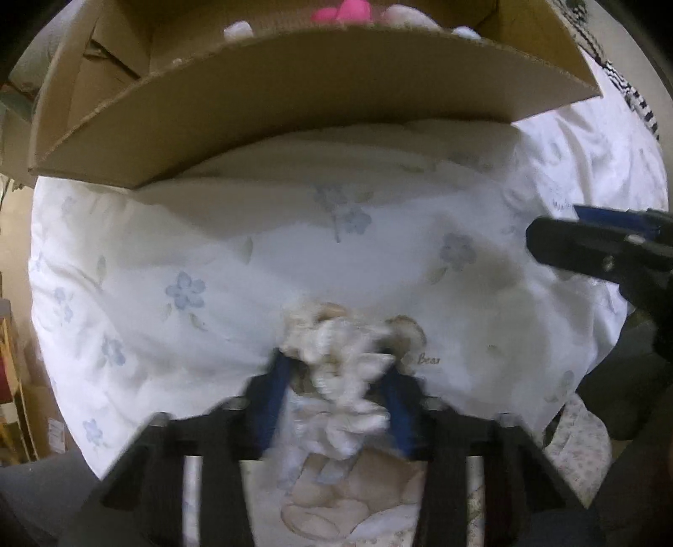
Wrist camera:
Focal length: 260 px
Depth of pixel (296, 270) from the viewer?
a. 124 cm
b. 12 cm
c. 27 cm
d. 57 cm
b.
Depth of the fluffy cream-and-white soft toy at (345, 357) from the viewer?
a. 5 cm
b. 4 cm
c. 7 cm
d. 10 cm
d.
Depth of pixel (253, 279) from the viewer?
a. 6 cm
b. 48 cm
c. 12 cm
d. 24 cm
c.
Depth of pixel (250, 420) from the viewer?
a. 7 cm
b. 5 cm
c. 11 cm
a.
